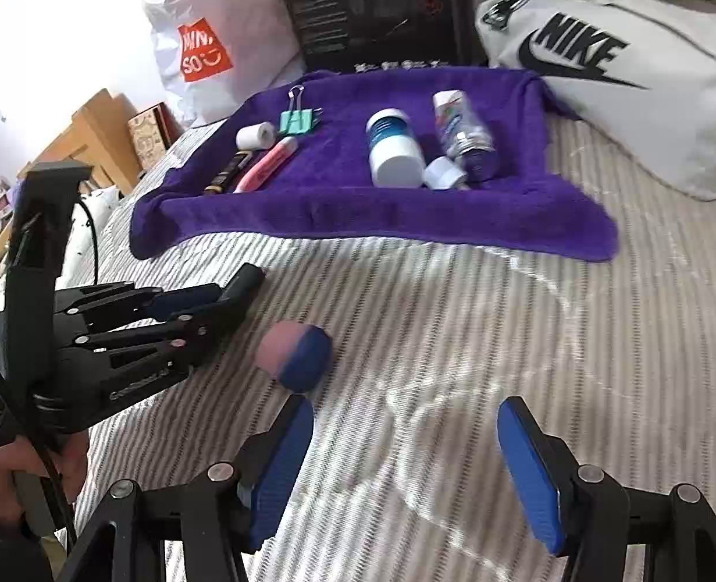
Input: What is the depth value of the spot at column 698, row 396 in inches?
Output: Approximately 4.6 in.
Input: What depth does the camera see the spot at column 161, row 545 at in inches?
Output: 2.4 in.
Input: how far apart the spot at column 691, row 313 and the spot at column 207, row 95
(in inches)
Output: I get 22.5 in.
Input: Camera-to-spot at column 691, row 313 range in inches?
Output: Estimated at 5.5 in.
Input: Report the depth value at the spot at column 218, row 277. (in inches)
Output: Maybe 10.3 in.
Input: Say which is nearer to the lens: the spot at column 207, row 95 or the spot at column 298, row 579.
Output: That would be the spot at column 298, row 579.
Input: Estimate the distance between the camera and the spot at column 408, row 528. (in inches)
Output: I'd say 5.2 in.
